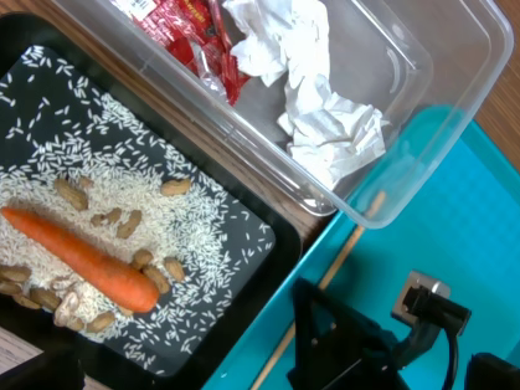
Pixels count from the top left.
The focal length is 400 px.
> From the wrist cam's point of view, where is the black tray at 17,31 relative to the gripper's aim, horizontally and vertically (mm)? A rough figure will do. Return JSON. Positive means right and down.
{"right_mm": -181, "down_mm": -71}
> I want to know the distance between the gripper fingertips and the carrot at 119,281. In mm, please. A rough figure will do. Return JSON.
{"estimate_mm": 242}
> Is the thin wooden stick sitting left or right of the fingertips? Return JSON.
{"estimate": "right"}
